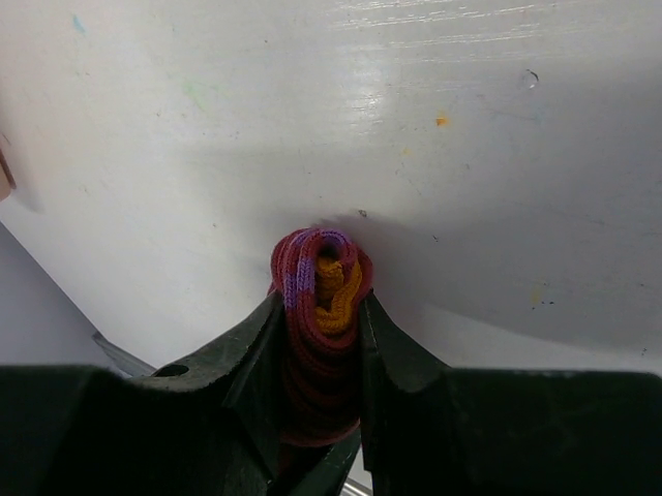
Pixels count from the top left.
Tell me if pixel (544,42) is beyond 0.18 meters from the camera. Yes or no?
No
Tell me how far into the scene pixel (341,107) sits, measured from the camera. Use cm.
The depth is 11.1 centimeters.
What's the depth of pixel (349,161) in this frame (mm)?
Estimated at 122 millimeters.
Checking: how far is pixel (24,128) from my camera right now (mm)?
Pixel (24,128) sits about 243 millimeters away.
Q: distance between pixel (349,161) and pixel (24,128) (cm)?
I'd say 23.3 centimeters.
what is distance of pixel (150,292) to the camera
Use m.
Roughly 0.314 meters from the viewpoint.
